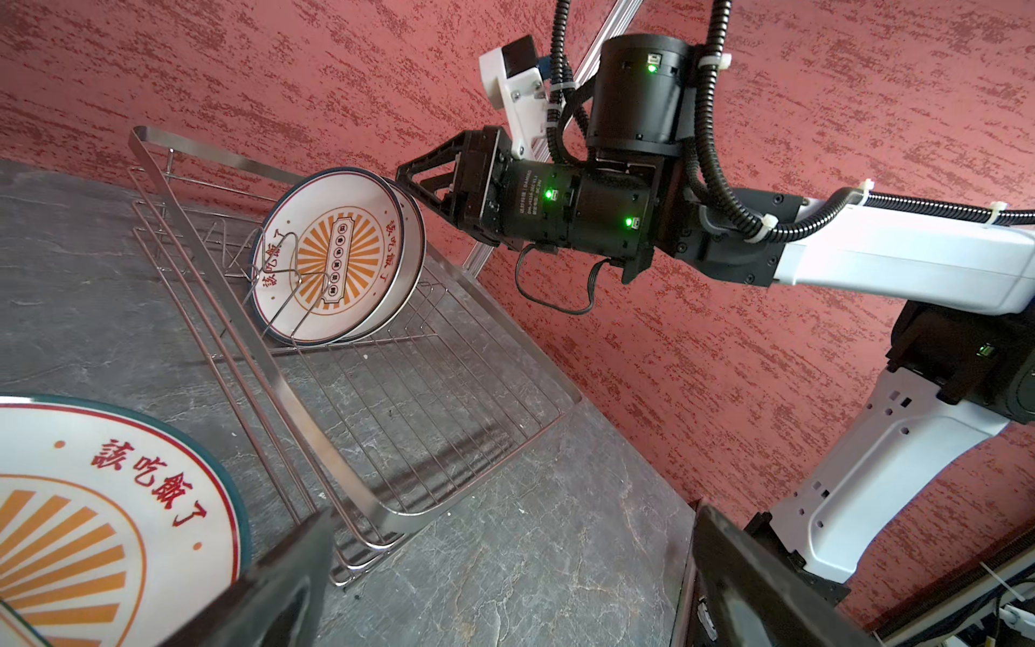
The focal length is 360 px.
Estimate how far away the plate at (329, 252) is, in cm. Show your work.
True size ≈ 17.7 cm
Opposite edges: (326, 342), (329, 169)
Size in the image = √((329 − 326)² + (342 − 169)²) = 173 px
Depth = focal length × true size / size in the image = 360 × 17.7 / 173 = 36.8 cm
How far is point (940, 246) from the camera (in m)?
0.244
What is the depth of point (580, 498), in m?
0.482
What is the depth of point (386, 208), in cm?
36.9
